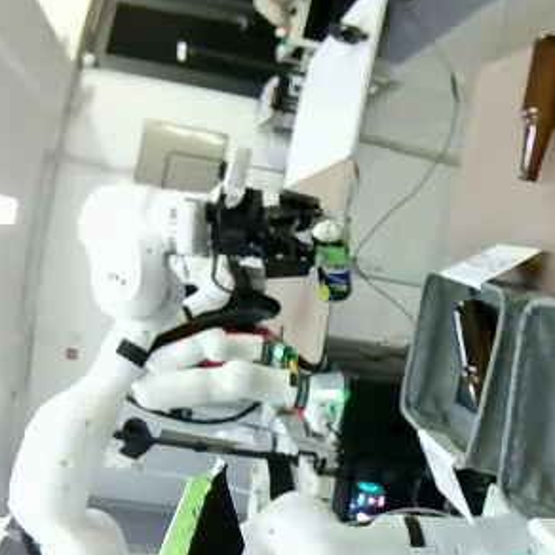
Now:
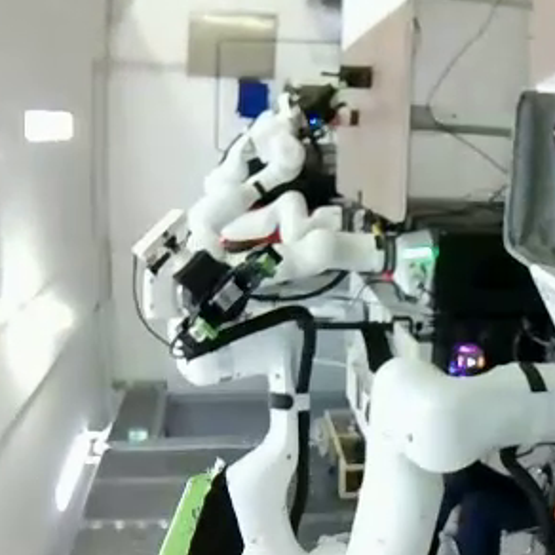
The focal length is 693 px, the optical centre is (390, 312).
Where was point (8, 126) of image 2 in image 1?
out of view
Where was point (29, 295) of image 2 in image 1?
out of view
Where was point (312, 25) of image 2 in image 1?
[261, 151]
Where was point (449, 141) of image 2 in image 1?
[371, 291]
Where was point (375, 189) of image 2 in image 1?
[296, 327]
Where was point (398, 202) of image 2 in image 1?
[316, 343]
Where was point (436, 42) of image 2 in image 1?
[373, 191]
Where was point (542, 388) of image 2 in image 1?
[421, 542]
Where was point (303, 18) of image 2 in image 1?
[253, 142]
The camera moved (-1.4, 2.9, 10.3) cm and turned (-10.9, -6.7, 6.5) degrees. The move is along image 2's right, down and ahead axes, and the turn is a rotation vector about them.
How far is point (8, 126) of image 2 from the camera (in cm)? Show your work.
In image 1: out of view, so can't triangulate
Depth by eye: about 312.3 cm
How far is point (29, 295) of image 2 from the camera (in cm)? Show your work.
In image 1: out of view, so can't triangulate
Depth by eye: about 344.7 cm
